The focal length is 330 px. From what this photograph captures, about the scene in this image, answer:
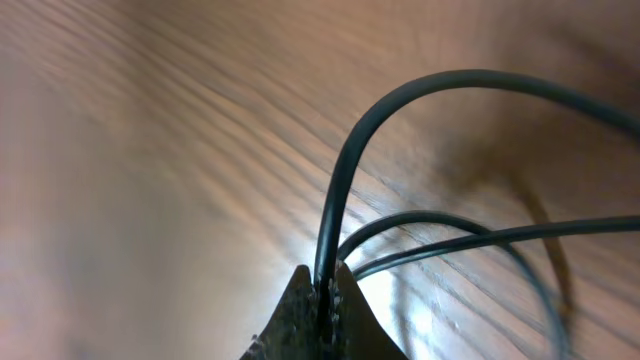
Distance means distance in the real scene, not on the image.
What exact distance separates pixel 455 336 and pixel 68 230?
32.6cm

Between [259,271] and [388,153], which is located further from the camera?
[259,271]

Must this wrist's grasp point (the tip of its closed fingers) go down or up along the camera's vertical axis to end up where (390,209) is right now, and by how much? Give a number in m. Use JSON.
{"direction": "up", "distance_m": 0.020}

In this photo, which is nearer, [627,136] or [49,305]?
[627,136]

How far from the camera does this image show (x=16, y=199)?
33.9cm

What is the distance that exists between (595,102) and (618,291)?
6.8cm

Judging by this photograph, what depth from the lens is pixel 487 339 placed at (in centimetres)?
13.6

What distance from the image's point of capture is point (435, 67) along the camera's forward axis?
139 mm

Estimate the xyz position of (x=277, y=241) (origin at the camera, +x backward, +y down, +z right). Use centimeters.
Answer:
(-18.4, 3.6, -2.2)

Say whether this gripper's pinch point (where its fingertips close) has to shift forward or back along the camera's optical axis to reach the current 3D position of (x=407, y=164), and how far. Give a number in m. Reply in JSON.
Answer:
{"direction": "forward", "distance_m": 0.053}

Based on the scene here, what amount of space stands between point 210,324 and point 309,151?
0.137m

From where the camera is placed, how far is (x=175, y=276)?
0.227 metres

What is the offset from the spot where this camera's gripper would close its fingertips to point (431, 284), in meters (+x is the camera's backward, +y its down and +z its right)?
(-0.051, 0.013, 0.052)

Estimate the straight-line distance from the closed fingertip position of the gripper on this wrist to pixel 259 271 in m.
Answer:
0.104

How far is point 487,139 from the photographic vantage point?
132 millimetres

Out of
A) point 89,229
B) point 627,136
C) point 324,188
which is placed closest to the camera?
point 627,136

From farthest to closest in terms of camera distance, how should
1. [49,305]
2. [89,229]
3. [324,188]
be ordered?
[49,305], [89,229], [324,188]

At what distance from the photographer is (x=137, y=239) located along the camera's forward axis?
24.5 cm

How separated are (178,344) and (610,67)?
28.3 cm

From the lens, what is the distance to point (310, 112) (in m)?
0.169

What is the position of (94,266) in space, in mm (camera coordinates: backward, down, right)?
(-276, 76, -191)

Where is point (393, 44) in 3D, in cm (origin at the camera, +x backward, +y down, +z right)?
(-14.7, -6.1, 3.5)

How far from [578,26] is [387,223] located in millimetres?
105

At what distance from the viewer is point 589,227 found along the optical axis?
0.386ft

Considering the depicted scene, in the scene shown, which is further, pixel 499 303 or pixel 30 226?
pixel 30 226

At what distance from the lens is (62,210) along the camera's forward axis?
0.295 m

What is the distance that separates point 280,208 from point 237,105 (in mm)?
66
